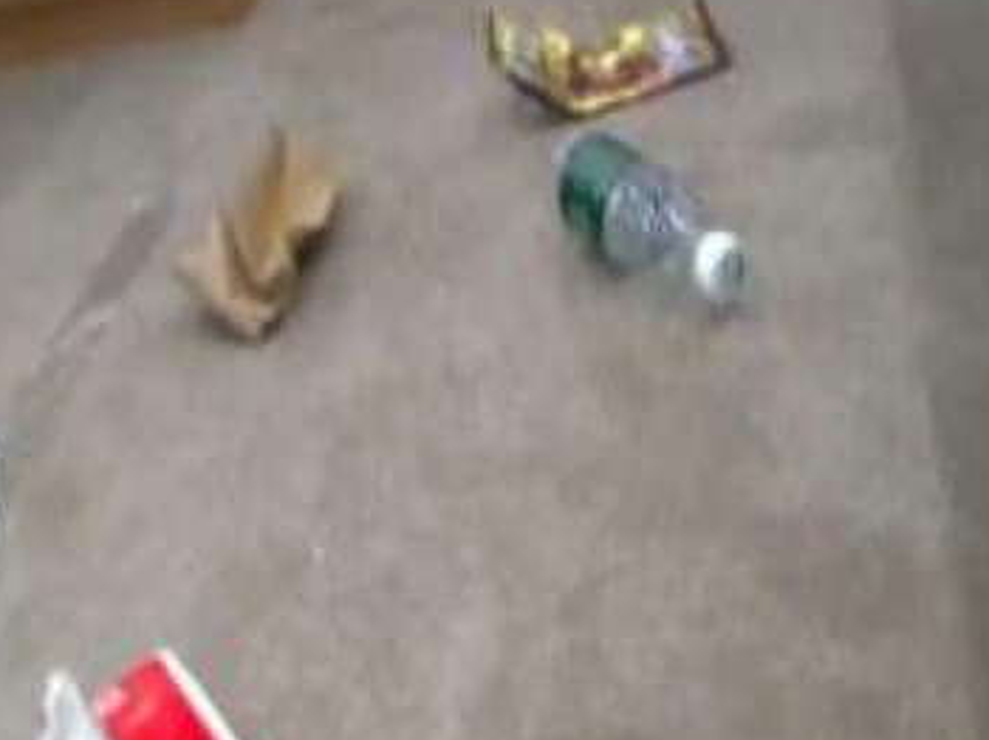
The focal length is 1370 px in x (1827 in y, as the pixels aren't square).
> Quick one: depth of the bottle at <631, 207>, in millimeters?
Approximately 914 millimeters
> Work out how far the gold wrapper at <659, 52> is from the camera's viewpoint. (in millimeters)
Approximately 1159 millimeters
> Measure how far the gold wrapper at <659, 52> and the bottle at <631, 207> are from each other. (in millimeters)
Approximately 286 millimeters
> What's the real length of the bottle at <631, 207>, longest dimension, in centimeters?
Approximately 15.4 centimeters
